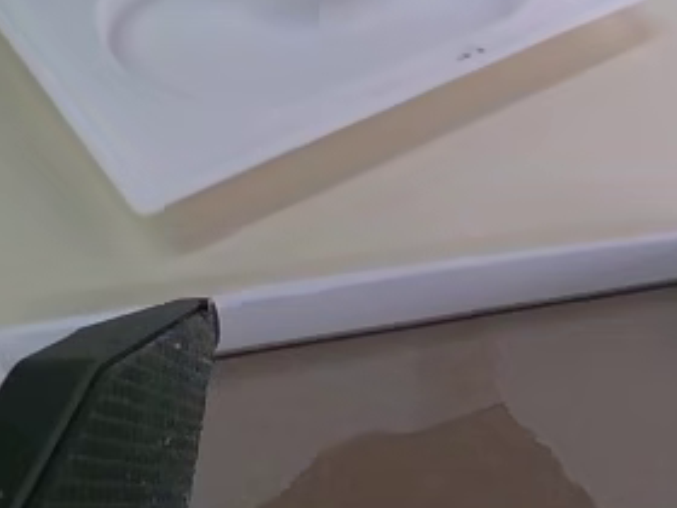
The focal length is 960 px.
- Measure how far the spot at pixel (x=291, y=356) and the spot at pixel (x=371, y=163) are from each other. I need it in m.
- 0.061 m
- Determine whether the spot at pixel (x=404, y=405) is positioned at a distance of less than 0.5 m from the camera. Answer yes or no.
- Yes
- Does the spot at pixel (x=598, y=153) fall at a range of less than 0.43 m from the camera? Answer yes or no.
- Yes
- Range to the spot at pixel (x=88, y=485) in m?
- 0.072 m
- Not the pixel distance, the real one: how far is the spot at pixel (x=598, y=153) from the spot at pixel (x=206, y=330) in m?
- 0.178 m
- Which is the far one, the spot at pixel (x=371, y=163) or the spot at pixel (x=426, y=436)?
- The spot at pixel (x=371, y=163)
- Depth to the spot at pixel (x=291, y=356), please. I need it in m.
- 0.204 m
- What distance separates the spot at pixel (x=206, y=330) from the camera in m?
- 0.105 m
